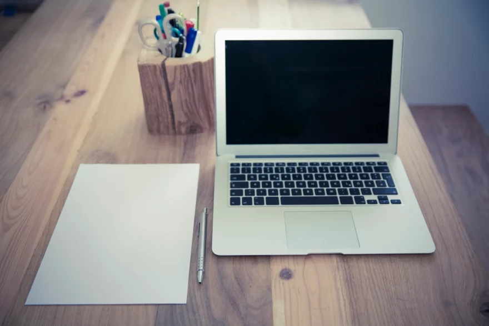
Where along the depth axis is the laptop at <310, 146>, counting from the camera?
Options: 67.4 inches | 43.3 inches
43.3 inches
Where along the depth axis is the wooden pen holder at <178, 92>, counting from the camera?
Options: 75.3 inches | 44.5 inches
44.5 inches
Where along the depth axis is the silver pen at <201, 245>, counting from the camera?
Options: 16.2 inches | 10.5 inches | 24.9 inches | 38.3 inches
38.3 inches
Where along the depth axis is the laptop keyboard at <312, 184>, counting from the camera?
Options: 72.3 inches | 23.9 inches | 41.5 inches | 125.8 inches
41.5 inches
Where along the depth axis is the blank paper at <122, 237>, counting from the camera?
Options: 72.4 inches | 39.1 inches
39.1 inches
Where along the depth axis is the point at <174, 103>, counting from the camera?
Options: 45.0 inches | 81.1 inches
45.0 inches
What distance separates the silver pen at <201, 245> from the laptop keyboard at <312, 184>?
Options: 5.0 inches | 8.3 inches | 3.0 inches
8.3 inches
